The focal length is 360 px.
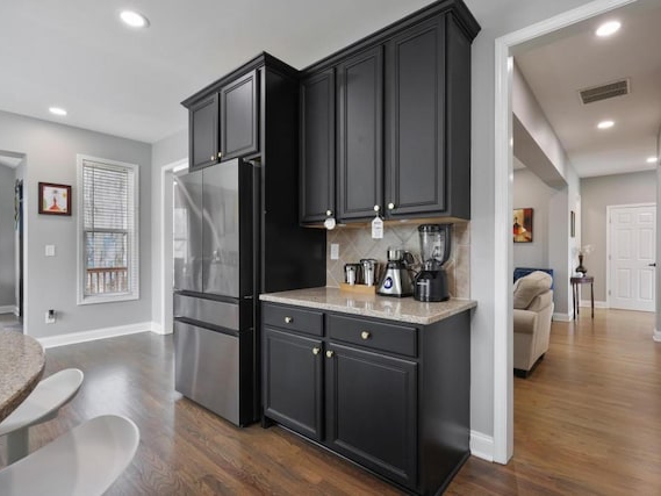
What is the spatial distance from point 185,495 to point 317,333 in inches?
39.1

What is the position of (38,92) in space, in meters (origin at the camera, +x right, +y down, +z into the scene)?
(-2.86, -1.53, 3.70)

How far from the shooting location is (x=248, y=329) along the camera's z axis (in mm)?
2462

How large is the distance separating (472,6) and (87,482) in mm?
2721

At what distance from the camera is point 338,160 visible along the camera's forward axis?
2.40 m

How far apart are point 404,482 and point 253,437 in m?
1.05

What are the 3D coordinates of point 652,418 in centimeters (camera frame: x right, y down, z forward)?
(228, 121, 247)

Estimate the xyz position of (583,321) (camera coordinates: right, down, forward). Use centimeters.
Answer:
(420, 121, 585)

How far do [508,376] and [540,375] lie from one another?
170cm

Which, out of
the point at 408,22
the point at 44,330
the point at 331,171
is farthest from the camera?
the point at 44,330

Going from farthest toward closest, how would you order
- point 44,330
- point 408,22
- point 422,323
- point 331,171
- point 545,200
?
point 545,200 → point 44,330 → point 331,171 → point 408,22 → point 422,323

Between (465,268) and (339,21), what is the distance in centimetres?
185

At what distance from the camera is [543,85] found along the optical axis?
3.43m

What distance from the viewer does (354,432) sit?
6.24 ft

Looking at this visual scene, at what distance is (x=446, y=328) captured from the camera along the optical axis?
183 cm

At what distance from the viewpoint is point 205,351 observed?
270 cm

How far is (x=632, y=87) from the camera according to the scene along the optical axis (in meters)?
3.42

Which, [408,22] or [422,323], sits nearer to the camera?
[422,323]

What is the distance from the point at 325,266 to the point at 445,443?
1.52 m

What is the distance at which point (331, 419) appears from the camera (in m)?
2.01

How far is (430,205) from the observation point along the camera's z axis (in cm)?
194

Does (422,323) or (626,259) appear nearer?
(422,323)

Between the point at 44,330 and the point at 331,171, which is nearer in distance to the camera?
the point at 331,171
